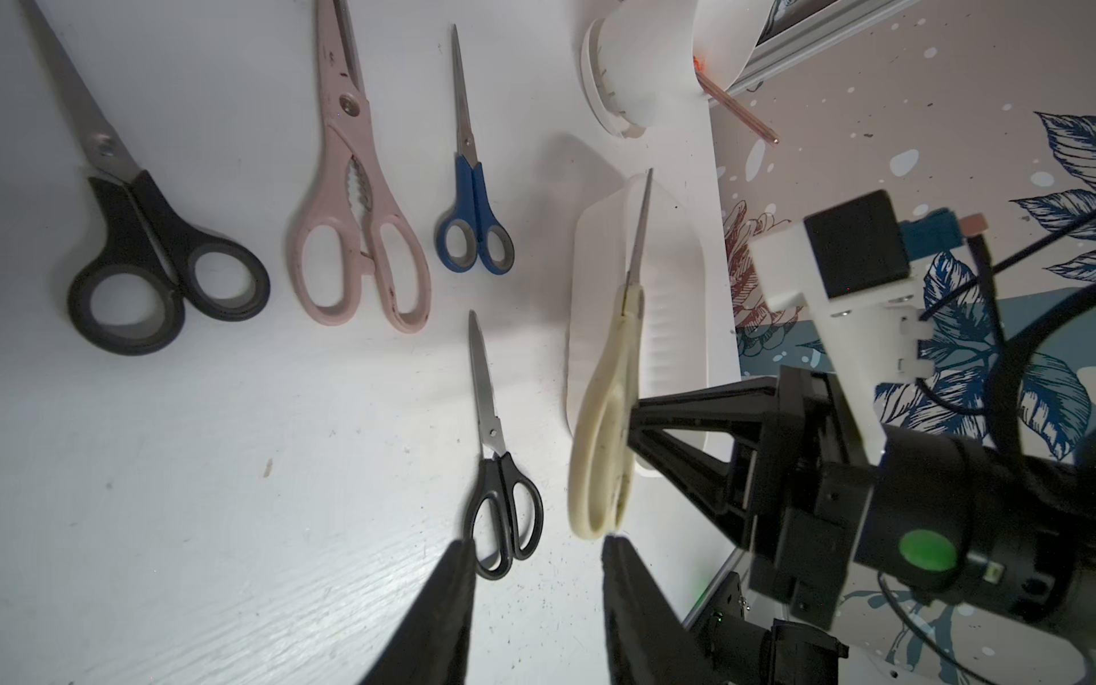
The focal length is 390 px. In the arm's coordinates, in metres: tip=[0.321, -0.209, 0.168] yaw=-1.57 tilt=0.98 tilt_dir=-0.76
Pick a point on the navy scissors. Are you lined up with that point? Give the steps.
Navy scissors: at (474, 217)
Where the gripper would land if it went straight down: (330, 476)
Gap right in the picture ≈ 0.077 m
Gap up in the picture ≈ 0.158 m
Picture right, in the arm's axes = (cos(yaw), sin(yaw)) = (cos(-1.57), sin(-1.57)) = (0.001, -1.000)
Picture up, in the arm's axes = (-sin(yaw), cos(yaw)) = (1.000, 0.001)
Move = gap right × picture right + gap up × picture up = 0.077 × (0.001, -1.000) + 0.158 × (1.000, 0.001) = (0.158, -0.077) m
Goal = tip + move = (0.321, -0.209) + (0.158, -0.077) = (0.479, -0.286) m
Length of the move = √(0.158² + (-0.077)²) = 0.176 m
Lined up (within 0.02 m)? 0.176 ≥ 0.02, so no
